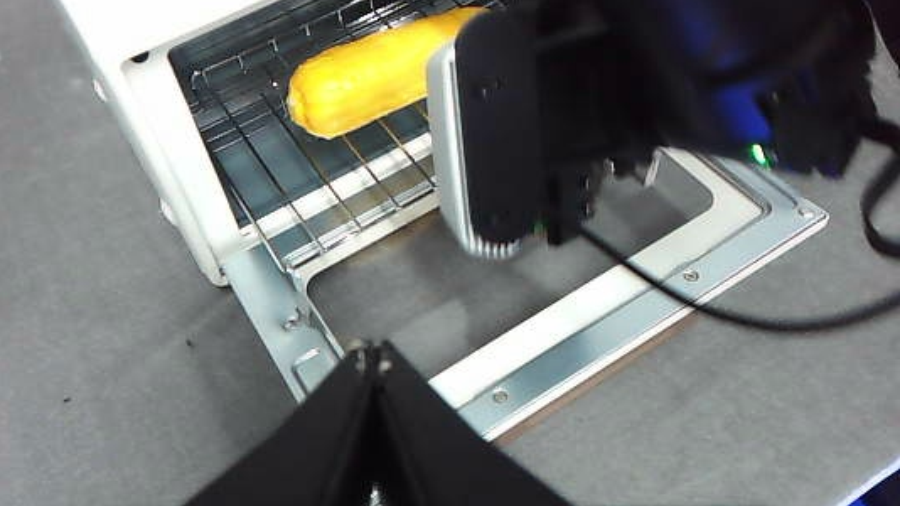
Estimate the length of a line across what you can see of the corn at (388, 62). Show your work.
Real size ~ 4.0 cm
Opposite edges: (375, 33), (407, 105)
Size in the image = sqrt((407 - 375)**2 + (105 - 33)**2) = 79 px
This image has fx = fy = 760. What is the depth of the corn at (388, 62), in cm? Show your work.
Depth = focal length * real size / size in the image = 760 * 4.0 / 79 = 38.5 cm
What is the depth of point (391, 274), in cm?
46.3
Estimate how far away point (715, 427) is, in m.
0.389
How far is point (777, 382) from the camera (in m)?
0.399
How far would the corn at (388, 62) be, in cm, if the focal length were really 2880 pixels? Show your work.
Depth = focal length * real size / size in the image = 2880 * 4.0 / 79 = 145.8 cm
